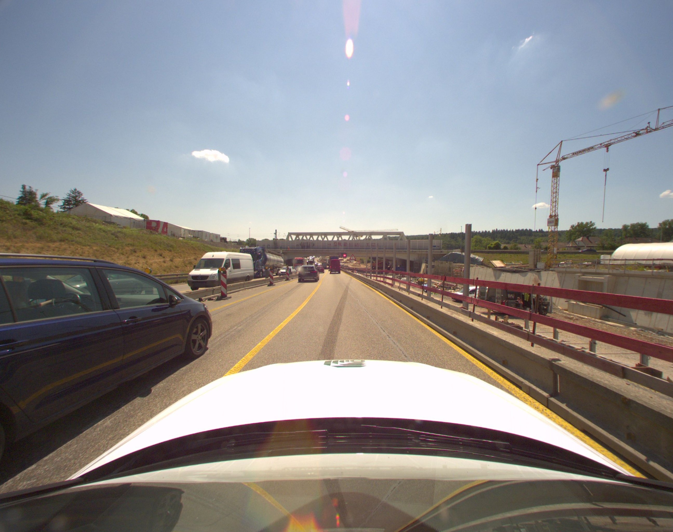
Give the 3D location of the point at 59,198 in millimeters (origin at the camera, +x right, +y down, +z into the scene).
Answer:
(-24294, -5634, 21675)

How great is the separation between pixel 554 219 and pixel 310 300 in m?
58.9

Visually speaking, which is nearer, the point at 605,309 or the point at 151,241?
the point at 605,309

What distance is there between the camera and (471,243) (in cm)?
1348

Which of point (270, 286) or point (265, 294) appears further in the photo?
point (270, 286)

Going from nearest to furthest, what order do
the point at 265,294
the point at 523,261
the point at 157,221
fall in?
the point at 265,294, the point at 157,221, the point at 523,261

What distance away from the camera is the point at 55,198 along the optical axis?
855 inches

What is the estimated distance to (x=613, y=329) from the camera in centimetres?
2022

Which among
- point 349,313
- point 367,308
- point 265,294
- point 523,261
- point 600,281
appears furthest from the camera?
point 523,261

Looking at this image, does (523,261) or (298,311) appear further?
(523,261)

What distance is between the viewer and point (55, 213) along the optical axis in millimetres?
24810

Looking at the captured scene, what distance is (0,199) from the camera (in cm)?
2029

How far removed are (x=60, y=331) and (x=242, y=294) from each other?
40.8ft

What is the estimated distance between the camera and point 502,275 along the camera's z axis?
137 ft

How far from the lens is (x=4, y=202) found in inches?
792

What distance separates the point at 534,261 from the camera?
52.3 m

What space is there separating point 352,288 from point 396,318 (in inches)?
369

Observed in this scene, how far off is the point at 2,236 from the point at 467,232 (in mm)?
30169

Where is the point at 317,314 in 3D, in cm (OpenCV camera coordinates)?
(-73, 155, 794)

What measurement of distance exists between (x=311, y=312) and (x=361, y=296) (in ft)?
15.6

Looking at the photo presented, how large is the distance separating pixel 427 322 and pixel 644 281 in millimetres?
30561

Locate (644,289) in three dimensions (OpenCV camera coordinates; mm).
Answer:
(27607, 2264, 22913)

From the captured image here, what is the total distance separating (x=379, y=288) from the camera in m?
14.7
